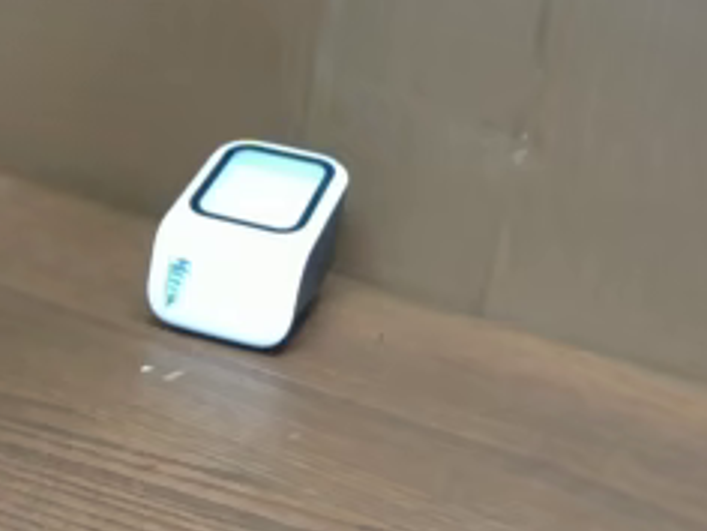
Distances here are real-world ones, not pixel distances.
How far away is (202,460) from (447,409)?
0.146m

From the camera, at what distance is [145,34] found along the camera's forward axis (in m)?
0.706

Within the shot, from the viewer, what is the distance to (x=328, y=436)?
484 mm

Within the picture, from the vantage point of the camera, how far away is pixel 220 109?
697 millimetres

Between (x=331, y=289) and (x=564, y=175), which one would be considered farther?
(x=331, y=289)

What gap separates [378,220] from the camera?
2.203 ft

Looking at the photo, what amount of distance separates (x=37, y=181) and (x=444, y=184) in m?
0.346

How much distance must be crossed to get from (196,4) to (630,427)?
40.3 cm

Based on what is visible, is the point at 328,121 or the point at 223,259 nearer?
the point at 223,259

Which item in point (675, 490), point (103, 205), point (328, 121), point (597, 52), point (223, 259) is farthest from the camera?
point (103, 205)

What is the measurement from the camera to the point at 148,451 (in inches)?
17.67

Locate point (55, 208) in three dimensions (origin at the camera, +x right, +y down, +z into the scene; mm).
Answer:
(-226, -42, 732)

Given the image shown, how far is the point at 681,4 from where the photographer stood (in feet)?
1.828

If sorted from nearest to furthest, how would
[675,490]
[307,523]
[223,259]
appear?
[307,523] → [675,490] → [223,259]

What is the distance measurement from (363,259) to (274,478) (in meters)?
0.265

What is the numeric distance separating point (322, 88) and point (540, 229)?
0.569ft

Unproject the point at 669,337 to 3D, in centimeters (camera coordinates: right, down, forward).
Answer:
(19.7, 4.6, 61.1)

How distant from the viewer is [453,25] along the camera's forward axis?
0.613 meters

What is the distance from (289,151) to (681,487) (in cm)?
30.6

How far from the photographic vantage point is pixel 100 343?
54.1 centimetres

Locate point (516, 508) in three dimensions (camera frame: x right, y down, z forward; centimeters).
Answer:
(7.6, 11.4, 45.1)

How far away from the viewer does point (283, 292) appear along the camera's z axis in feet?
1.776

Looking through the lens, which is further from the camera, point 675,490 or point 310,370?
point 310,370
